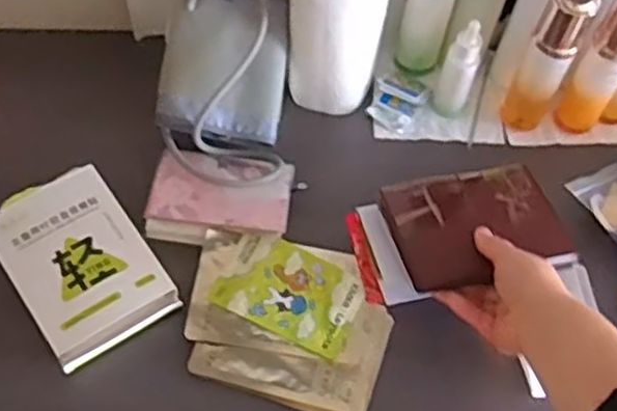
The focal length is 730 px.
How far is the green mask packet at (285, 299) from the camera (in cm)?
66.9
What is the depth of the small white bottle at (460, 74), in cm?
72.9
